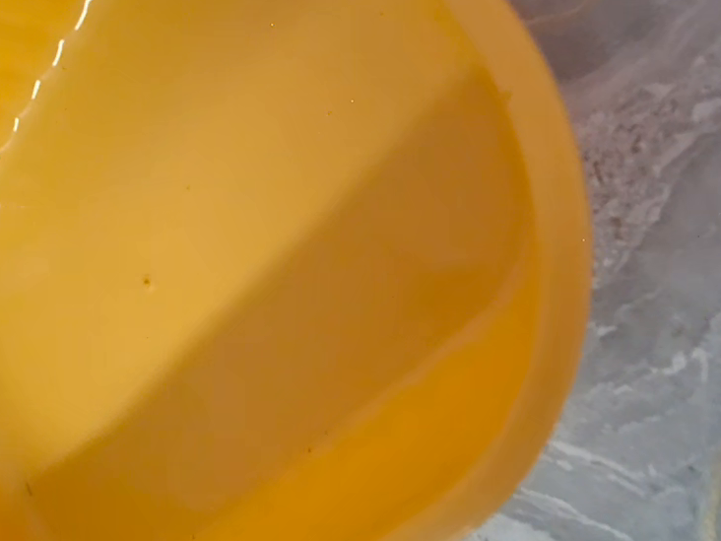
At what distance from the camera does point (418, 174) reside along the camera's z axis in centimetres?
15.4

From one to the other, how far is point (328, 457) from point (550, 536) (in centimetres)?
5.4

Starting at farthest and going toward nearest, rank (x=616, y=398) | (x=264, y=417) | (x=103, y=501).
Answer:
(x=103, y=501) > (x=264, y=417) > (x=616, y=398)

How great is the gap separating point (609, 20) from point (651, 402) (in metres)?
0.073

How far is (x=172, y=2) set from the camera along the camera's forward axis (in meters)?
0.171

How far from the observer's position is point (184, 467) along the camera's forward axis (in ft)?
0.650

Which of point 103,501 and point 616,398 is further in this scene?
point 103,501

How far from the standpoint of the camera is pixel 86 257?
0.200 metres

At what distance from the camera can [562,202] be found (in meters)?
0.083

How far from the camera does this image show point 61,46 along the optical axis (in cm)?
18.6

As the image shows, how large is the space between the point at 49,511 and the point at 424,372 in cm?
15.7

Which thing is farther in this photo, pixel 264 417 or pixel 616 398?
pixel 264 417

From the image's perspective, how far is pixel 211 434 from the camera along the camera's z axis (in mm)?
192

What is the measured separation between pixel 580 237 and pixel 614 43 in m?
0.069

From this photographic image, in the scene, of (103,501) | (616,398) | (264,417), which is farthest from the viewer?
(103,501)

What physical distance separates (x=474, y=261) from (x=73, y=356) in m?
0.137

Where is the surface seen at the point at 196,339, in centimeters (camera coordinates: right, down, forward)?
(-4.8, 1.8, 18.8)

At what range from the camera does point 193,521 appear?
20.0 cm

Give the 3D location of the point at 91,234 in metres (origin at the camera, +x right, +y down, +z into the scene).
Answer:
(-0.085, -0.011, 0.198)

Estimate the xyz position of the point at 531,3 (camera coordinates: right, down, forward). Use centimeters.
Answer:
(3.4, -5.2, 14.2)

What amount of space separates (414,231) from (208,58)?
70 millimetres

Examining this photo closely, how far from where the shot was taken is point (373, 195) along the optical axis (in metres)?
0.159
